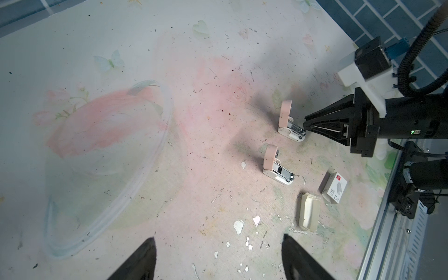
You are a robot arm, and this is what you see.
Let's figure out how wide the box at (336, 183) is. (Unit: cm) 3.7cm.
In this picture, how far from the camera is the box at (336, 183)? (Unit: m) 0.327m.
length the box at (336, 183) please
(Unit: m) 0.060m.
